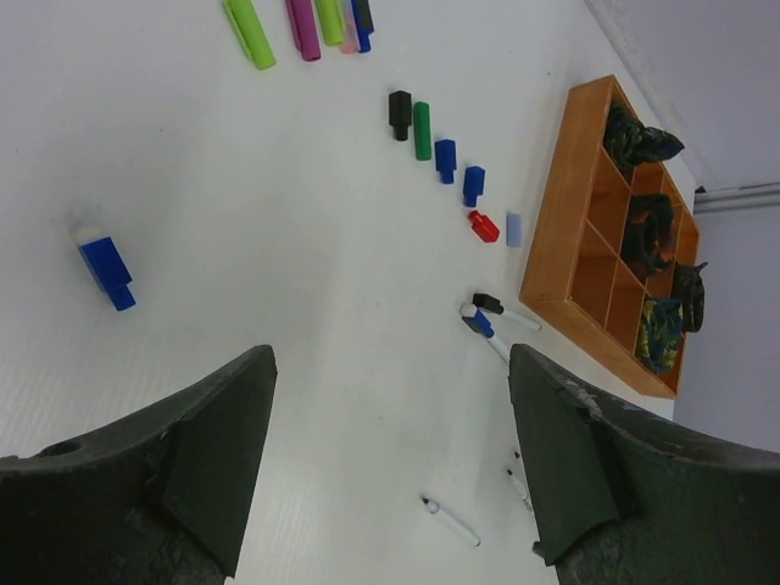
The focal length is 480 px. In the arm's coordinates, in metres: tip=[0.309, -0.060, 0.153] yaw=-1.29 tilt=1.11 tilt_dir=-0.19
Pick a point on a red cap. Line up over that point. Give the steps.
Red cap: at (483, 226)
Where the gripper would land: (210, 337)
Gap right in the image ≈ 0.225 m
Gap up in the image ≈ 0.086 m
Image right, in the arm's axes = (cos(yaw), sin(yaw)) = (cos(-1.29), sin(-1.29)) = (0.277, -0.961)
Image up, in the arm's axes = (-sin(yaw), cos(yaw)) = (0.961, 0.277)
Move = gap right × image right + gap up × image up = 0.225 × (0.277, -0.961) + 0.086 × (0.961, 0.277) = (0.145, -0.192) m
Goal = tip + move = (0.309, -0.060) + (0.145, -0.192) = (0.454, -0.252) m
Distance to move = √(0.145² + (-0.192)²) = 0.241 m
Already lined up (within 0.02 m)? 0.241 ≥ 0.02, so no
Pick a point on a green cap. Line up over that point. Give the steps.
Green cap: at (423, 151)
Where the gripper would land: (210, 337)
Gap right in the image ≈ 0.155 m
Gap up in the image ≈ 0.133 m
Image right, in the arm's axes = (cos(yaw), sin(yaw)) = (cos(-1.29), sin(-1.29)) = (0.277, -0.961)
Image up, in the arm's axes = (-sin(yaw), cos(yaw)) = (0.961, 0.277)
Move = gap right × image right + gap up × image up = 0.155 × (0.277, -0.961) + 0.133 × (0.961, 0.277) = (0.171, -0.112) m
Goal = tip + move = (0.309, -0.060) + (0.171, -0.112) = (0.480, -0.172) m
Distance to move = √(0.171² + (-0.112)²) = 0.204 m
Already lined up (within 0.02 m)? 0.204 ≥ 0.02, so no
